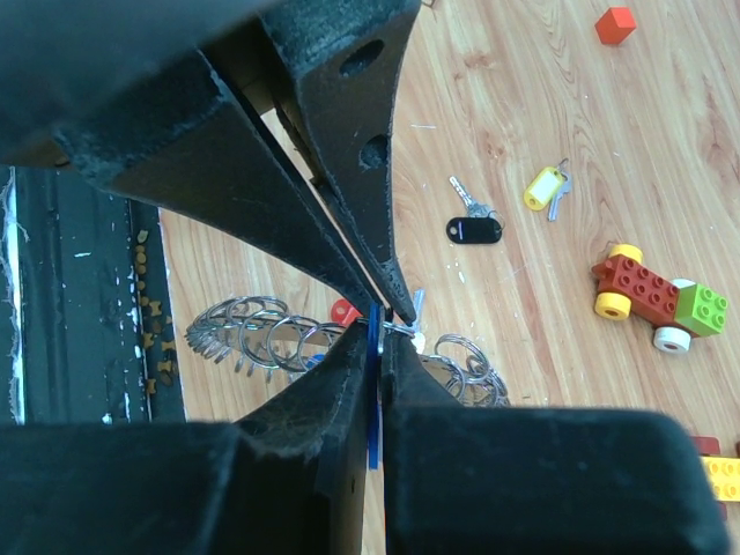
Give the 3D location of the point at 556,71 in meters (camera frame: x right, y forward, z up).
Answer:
(0.182, 0.470, 0.201)

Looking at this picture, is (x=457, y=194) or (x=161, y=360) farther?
(x=457, y=194)

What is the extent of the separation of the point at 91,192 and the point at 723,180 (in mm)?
576

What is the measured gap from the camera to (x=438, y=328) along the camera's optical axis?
37.1 cm

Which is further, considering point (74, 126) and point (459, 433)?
point (74, 126)

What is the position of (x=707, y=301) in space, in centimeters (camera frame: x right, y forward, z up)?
(27.4, 38.5, -1.9)

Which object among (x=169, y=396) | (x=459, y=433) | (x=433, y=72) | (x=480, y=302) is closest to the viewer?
(x=459, y=433)

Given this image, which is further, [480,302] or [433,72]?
[433,72]

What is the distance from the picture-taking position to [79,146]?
6.2 cm

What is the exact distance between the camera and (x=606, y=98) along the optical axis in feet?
1.57

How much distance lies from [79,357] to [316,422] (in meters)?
0.28

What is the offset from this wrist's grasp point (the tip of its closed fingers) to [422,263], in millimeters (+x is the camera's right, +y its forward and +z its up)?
(38, 232, 28)

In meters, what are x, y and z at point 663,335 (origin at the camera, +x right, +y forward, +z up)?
(0.247, 0.403, -0.049)

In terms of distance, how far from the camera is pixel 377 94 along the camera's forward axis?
3.30 inches

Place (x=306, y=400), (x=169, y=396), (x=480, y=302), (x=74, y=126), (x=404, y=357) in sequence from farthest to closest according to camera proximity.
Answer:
(x=480, y=302), (x=169, y=396), (x=404, y=357), (x=306, y=400), (x=74, y=126)

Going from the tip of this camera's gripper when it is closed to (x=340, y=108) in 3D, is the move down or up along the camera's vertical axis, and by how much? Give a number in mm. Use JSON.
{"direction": "up", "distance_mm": 45}

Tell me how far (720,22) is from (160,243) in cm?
66.3

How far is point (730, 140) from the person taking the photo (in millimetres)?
513

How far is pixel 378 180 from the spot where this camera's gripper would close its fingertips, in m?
0.06

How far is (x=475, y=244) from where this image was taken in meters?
0.40

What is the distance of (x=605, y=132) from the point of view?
1.532 ft

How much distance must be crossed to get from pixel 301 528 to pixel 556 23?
0.55 meters

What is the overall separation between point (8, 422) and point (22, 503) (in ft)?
1.05

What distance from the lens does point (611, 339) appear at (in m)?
0.41

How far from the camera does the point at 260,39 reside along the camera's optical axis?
0.07 m

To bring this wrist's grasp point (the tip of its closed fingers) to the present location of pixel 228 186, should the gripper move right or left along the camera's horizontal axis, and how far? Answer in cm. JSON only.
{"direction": "left", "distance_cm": 2.6}

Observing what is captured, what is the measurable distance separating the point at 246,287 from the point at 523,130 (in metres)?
0.28
